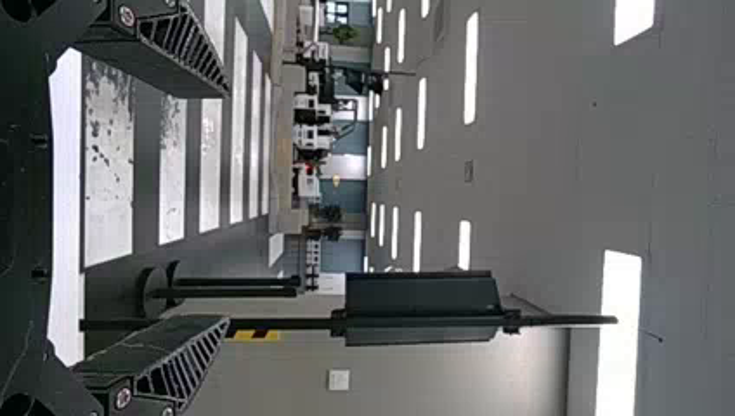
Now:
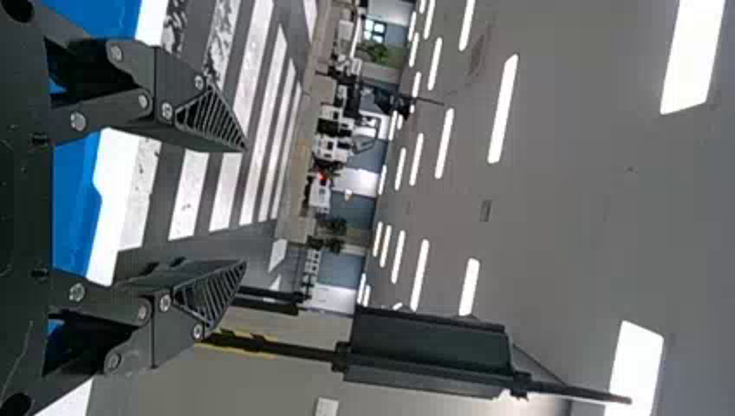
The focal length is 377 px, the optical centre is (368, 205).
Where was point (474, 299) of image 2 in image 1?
[470, 260]
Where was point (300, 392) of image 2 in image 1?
[311, 368]
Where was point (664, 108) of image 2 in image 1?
[618, 38]
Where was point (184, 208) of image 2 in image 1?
[170, 212]
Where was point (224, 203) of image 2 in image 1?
[210, 204]
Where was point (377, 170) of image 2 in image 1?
[362, 152]
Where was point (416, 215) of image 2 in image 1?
[406, 189]
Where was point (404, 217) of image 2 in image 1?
[395, 193]
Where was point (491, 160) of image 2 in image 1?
[467, 121]
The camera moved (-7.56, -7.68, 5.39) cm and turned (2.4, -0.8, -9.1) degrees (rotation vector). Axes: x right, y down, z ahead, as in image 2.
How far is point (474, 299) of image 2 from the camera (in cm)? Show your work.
In image 1: (470, 260)
Lens distortion: small
With the camera's turn undone = (470, 260) rotated by (-2.4, 0.8, 9.1) degrees = (465, 293)
Parallax in x = 465 − 474 = -9 px, too small to triangulate
Depth ≈ 412.4 cm
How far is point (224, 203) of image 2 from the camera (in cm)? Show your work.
In image 1: (210, 204)
Lens distortion: small
With the camera's turn undone = (210, 204) rotated by (-2.4, 0.8, 9.1) degrees = (217, 195)
Parallax in y = 195 − 203 = -8 px, too small to triangulate
Depth ≈ 331.1 cm
